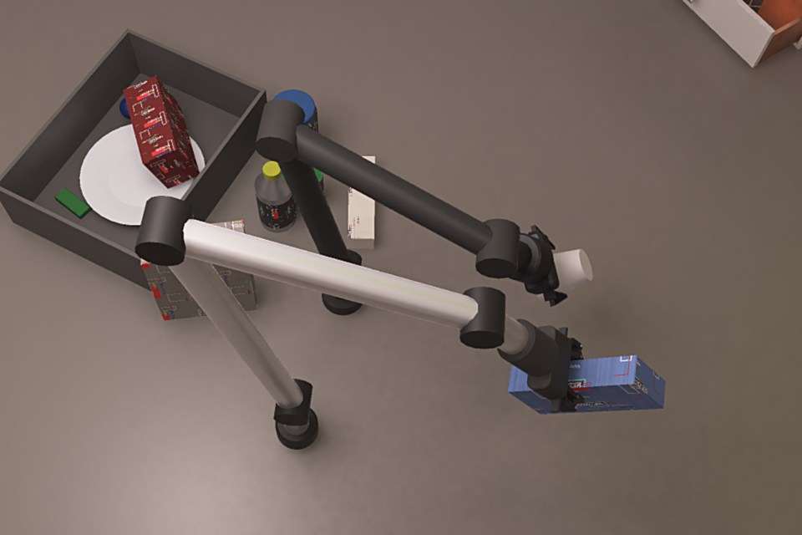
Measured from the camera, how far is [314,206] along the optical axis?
1.405 metres

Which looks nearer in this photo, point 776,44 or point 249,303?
point 249,303

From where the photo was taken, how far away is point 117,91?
185.8 cm

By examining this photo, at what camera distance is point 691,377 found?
5.423 ft

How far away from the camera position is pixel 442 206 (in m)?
1.287

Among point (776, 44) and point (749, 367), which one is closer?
point (749, 367)

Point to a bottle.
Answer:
[274,200]

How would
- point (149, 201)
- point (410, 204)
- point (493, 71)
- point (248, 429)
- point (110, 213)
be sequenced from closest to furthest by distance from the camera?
point (149, 201)
point (410, 204)
point (248, 429)
point (110, 213)
point (493, 71)

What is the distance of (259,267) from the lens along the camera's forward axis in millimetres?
1045

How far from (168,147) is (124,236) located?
18.8cm

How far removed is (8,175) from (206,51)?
1.608 feet

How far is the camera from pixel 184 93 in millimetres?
1888

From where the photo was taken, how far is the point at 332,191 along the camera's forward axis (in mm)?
1800

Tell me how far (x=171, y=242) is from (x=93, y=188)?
833mm

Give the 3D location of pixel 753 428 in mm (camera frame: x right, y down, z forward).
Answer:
(590, 269, 1614)

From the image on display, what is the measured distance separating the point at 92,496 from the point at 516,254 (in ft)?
2.537

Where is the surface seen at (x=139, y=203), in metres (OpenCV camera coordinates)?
(-0.477, -0.117, 1.760)

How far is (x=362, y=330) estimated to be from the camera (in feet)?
5.471
